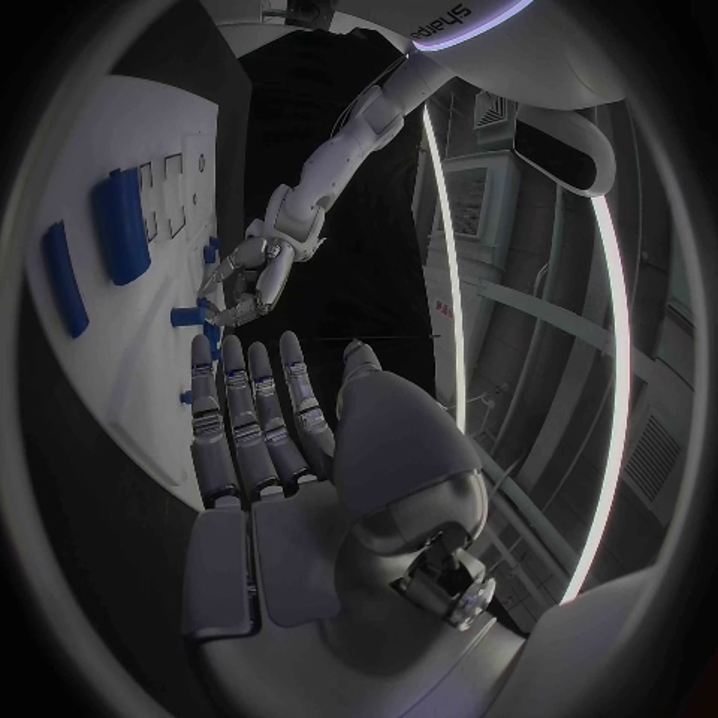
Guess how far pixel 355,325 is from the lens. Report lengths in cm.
94.6cm from the camera.

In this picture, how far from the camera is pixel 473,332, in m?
Estimated at 2.050m.

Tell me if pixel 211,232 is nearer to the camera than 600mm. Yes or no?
yes

